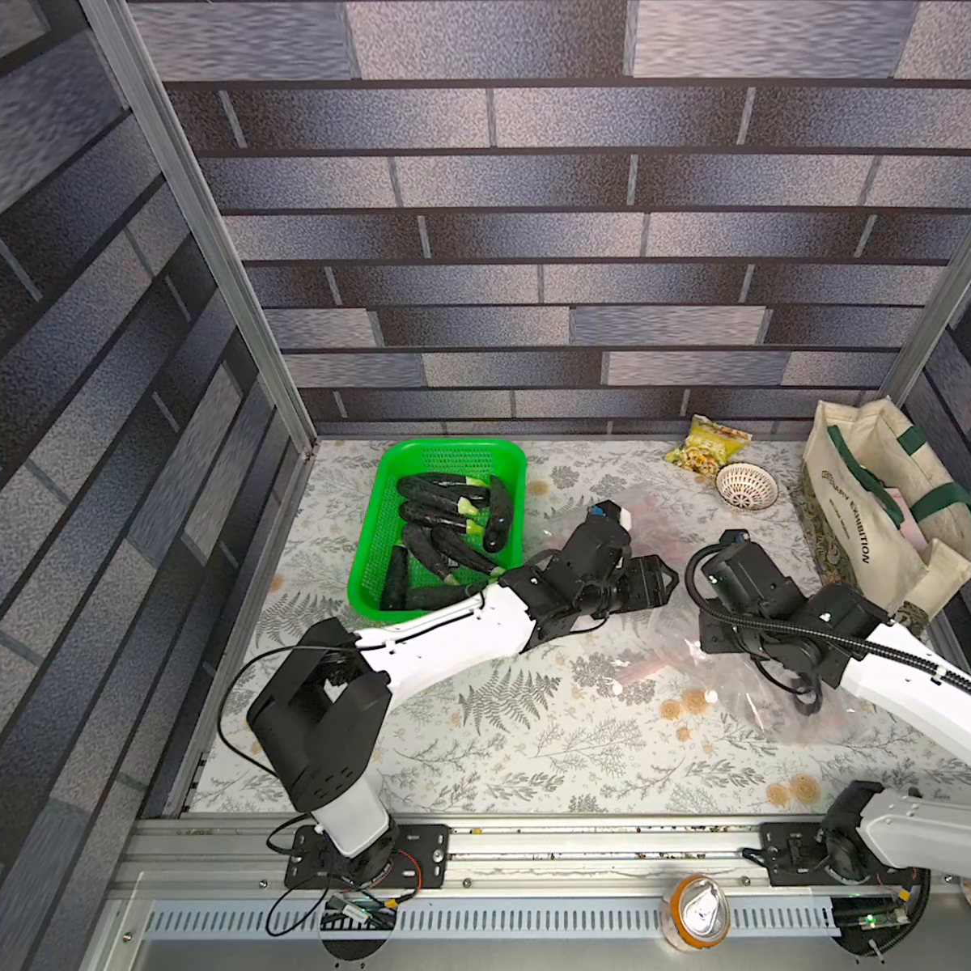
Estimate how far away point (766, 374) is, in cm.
116.6
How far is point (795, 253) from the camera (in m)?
0.974
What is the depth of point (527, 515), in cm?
111.7
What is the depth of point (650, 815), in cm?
80.1
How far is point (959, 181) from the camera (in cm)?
87.9
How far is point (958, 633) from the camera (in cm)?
101.0
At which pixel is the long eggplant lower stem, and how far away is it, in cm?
(426, 516), 105.6 cm
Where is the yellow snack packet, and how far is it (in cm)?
(708, 446), 116.2 cm
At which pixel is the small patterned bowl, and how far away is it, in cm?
(744, 484), 113.3 cm
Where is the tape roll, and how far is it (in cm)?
(697, 909), 62.4 cm
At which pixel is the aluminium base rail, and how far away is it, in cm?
(641, 897), 74.9 cm
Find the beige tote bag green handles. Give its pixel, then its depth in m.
(901, 523), 0.825 m
